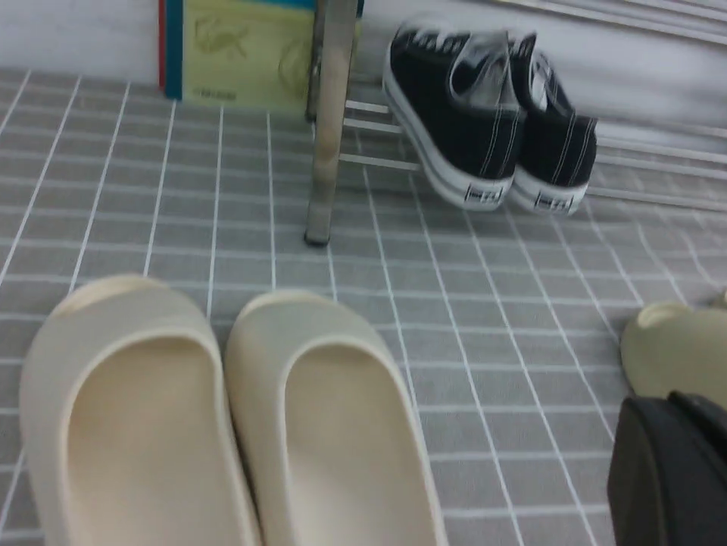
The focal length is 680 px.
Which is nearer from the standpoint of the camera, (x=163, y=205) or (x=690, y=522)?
(x=690, y=522)

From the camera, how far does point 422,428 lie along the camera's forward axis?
0.455 metres

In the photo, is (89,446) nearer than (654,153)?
Yes

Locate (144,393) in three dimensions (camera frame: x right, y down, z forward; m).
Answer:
(-0.126, 0.070, 0.403)

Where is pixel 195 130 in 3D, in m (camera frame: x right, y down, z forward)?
(-0.165, -0.139, 0.685)

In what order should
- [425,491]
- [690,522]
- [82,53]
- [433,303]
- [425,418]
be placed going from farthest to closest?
1. [82,53]
2. [433,303]
3. [425,418]
4. [425,491]
5. [690,522]

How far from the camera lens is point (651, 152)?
0.807 metres

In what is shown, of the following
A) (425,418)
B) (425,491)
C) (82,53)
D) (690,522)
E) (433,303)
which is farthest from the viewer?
(82,53)

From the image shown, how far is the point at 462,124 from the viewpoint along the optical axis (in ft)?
1.757

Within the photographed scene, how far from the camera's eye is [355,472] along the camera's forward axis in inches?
15.69

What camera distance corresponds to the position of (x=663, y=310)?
550mm

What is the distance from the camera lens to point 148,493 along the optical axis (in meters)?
0.370

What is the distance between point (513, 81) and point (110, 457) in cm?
42.4

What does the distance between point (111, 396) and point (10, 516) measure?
0.249ft

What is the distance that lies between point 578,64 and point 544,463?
20.25 inches

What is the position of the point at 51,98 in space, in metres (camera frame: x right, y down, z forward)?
(-0.300, -0.168, 0.680)

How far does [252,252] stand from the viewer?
0.559m

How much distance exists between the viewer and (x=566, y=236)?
26.09 inches

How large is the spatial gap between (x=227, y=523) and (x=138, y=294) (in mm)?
141

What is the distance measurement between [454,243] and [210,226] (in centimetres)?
21.4

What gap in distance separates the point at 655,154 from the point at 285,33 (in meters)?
0.455

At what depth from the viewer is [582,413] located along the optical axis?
491mm

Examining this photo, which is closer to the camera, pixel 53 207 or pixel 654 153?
pixel 53 207
